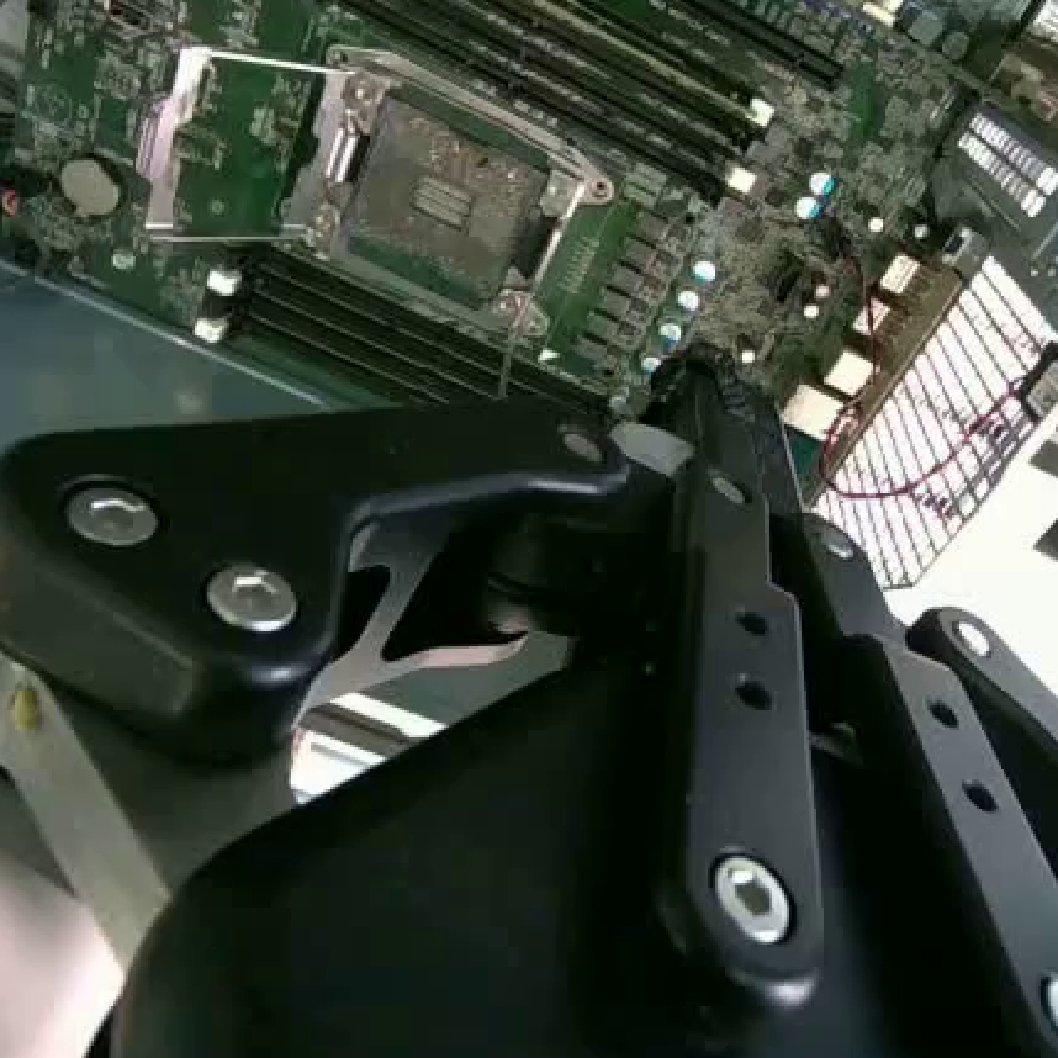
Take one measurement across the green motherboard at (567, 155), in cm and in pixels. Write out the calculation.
Actual span ≈ 31.8 cm
Edge pixels: (16, 155), (935, 155)
Span in pixels = 935 − 16 = 919 px
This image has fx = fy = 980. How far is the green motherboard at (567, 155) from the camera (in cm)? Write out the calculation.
Depth = focal length × actual span ÷ span in pixels = 980 × 31.8 ÷ 919 = 33.9 cm
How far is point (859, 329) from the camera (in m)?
0.34
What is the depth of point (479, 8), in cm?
30.6
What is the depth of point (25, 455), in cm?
7.8
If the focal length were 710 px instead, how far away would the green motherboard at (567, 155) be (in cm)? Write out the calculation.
Depth = focal length × actual span ÷ span in pixels = 710 × 31.8 ÷ 919 = 24.6 cm
